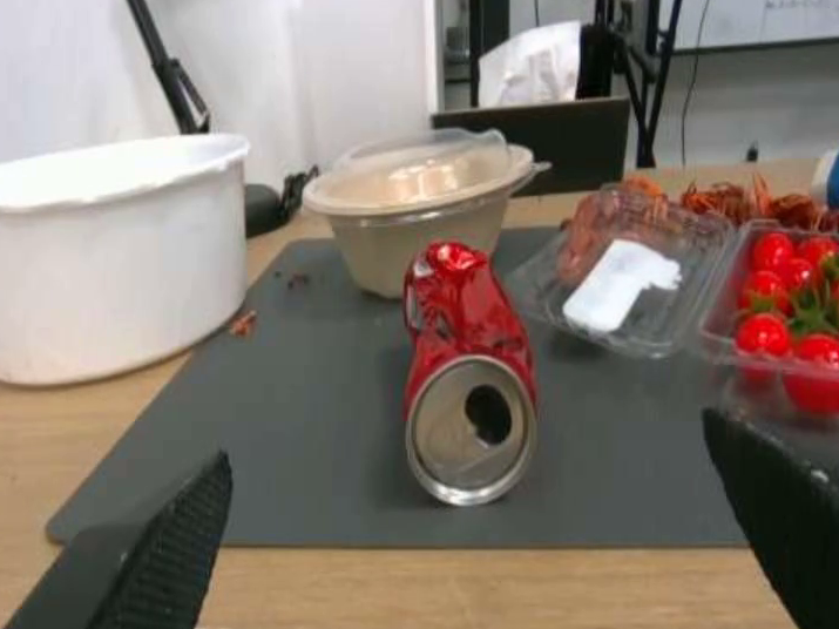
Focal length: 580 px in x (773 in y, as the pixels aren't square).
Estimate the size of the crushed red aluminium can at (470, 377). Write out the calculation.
True size: about 13.2 cm
Edges: (470, 249), (470, 505)
Apparent size = 505 - 249 = 256 px
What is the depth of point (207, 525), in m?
0.109
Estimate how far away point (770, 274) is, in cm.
34.4
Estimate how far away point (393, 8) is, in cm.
68.5
